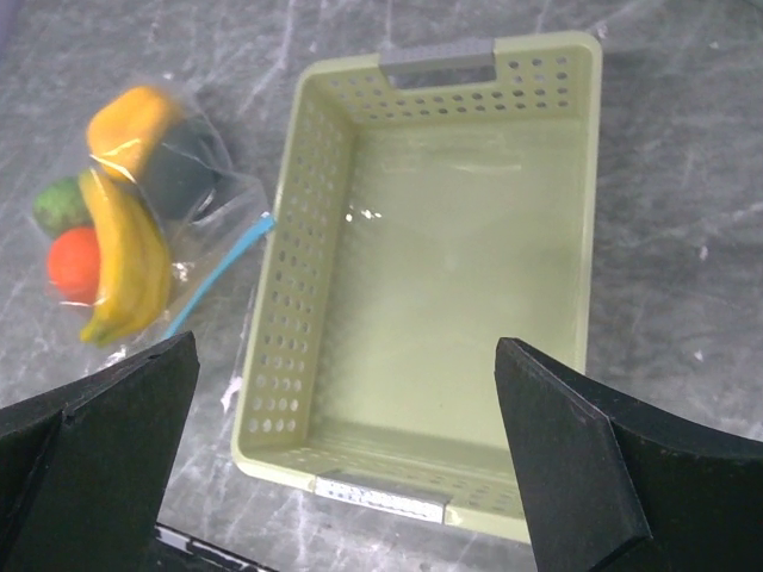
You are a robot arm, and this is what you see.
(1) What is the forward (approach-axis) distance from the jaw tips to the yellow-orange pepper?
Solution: Something like 33.0 cm.
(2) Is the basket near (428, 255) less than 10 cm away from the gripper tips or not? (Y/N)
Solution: N
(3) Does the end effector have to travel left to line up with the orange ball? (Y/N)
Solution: Y
